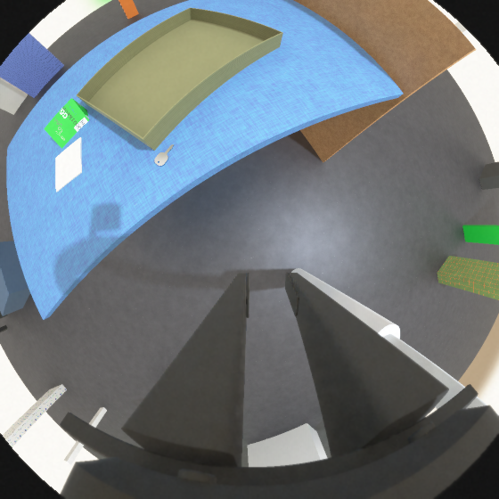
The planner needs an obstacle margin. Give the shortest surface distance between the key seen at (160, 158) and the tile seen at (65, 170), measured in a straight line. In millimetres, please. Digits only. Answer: 175
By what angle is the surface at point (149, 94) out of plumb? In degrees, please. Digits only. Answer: 90
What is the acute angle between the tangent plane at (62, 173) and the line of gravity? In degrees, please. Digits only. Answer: 90
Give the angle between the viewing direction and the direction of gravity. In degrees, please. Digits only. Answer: 5
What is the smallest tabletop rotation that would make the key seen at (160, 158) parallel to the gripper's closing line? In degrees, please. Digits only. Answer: 51
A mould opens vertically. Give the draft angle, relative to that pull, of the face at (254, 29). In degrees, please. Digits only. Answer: 0
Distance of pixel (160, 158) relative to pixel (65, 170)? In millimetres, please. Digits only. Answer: 246
